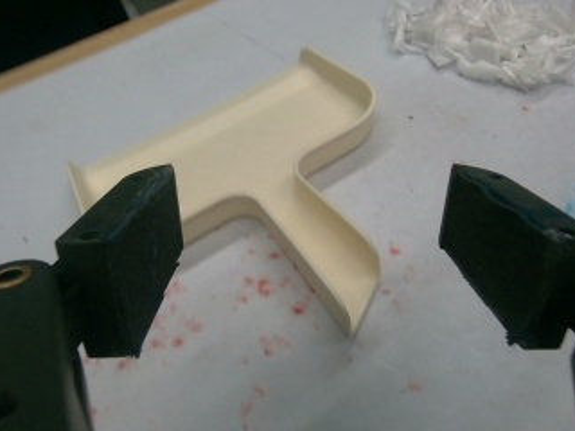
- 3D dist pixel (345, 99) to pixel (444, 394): 178 millimeters
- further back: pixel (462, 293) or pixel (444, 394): pixel (462, 293)
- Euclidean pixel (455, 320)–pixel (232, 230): 108 millimeters
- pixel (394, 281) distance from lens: 164 millimeters
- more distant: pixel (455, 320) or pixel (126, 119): pixel (126, 119)
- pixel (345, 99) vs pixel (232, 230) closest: pixel (232, 230)
